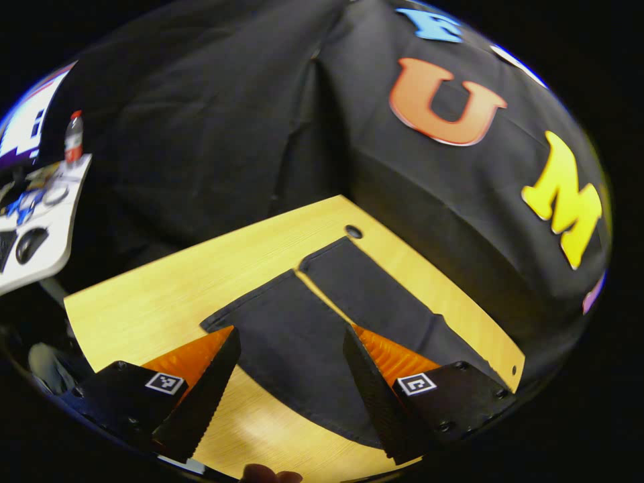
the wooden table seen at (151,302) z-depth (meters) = 0.197
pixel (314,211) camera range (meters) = 0.576
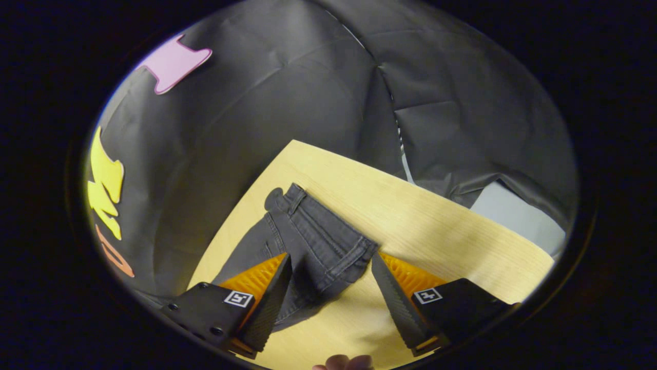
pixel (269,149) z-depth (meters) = 0.362
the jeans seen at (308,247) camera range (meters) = 0.176
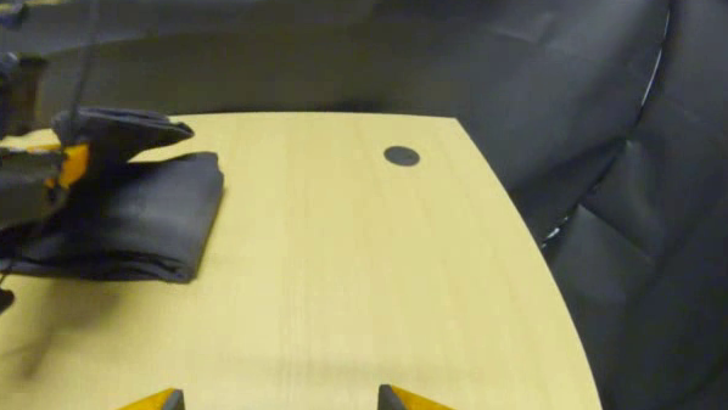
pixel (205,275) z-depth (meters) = 0.384
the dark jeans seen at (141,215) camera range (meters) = 0.370
